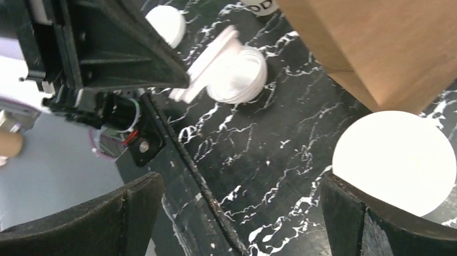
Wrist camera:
Would the gripper still be short of the white sip lid near (x=395, y=156) after advancing 3 cm in the direction it points? Yes.
Would the gripper still be short of the bag near (x=395, y=37) after advancing 4 cm in the direction it points? Yes.
For alignment with the bag near (x=395, y=37), what lateral step should the arm take? Answer in a sentence. To line the gripper up with the bag near (x=395, y=37), it needs to move 8.8 cm right.
How far left or right of the fingertips is the white sip lid near (x=395, y=156)? Answer in a sentence. The left/right gap between the gripper fingers and the white sip lid near (x=395, y=156) measures 12.1 cm right.
